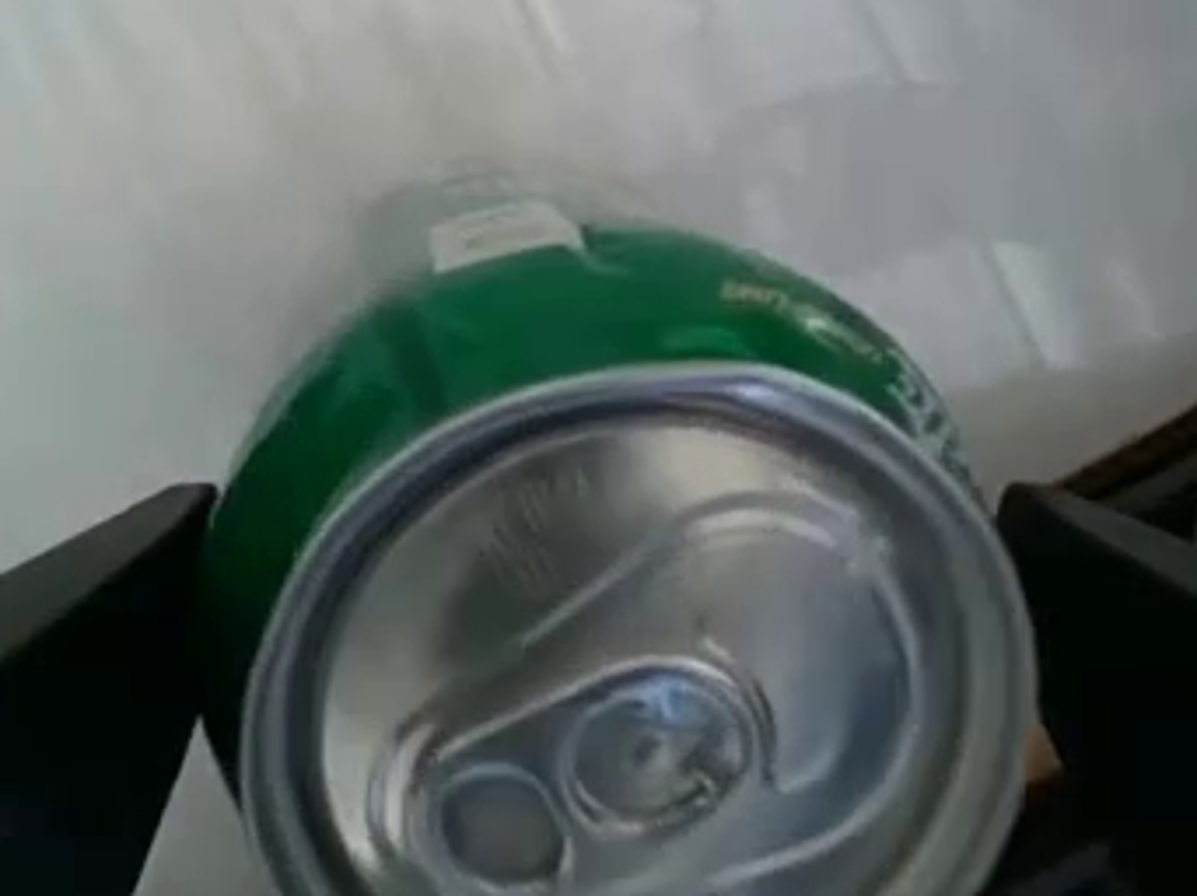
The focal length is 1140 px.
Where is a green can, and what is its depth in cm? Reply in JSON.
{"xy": [624, 663], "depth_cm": 7.6}
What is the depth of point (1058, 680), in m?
0.098
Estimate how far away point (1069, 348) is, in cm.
19.8
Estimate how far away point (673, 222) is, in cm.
18.9
